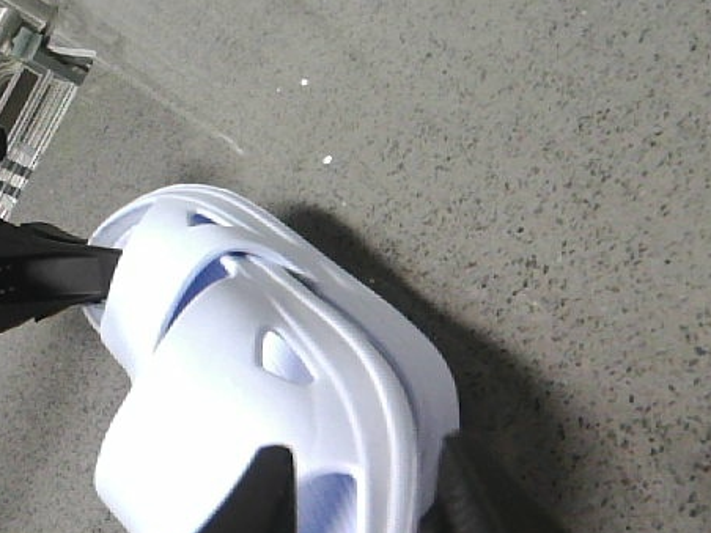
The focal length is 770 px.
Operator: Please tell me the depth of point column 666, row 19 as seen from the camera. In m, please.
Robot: about 0.302 m
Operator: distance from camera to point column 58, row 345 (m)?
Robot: about 0.587 m
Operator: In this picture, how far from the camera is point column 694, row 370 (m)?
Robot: about 0.234 m
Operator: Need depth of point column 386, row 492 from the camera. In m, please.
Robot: about 0.207 m
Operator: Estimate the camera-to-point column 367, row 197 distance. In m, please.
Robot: about 0.391 m
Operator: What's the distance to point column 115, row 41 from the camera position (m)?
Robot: about 0.816 m
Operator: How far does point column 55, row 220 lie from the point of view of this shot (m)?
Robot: about 0.715 m
